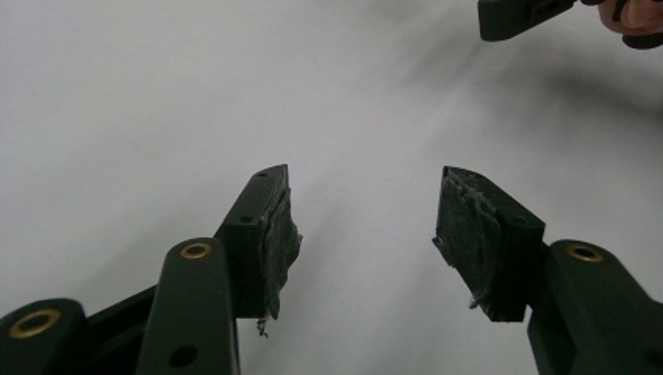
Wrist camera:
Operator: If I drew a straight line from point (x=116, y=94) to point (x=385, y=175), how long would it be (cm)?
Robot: Approximately 13.9 centimeters.
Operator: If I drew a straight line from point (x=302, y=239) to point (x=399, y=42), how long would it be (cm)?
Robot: Approximately 15.8 centimeters.
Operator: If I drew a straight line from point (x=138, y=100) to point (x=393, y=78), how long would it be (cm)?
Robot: Approximately 14.3 centimeters.
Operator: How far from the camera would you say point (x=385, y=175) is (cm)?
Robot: It's 17.3 centimeters away.
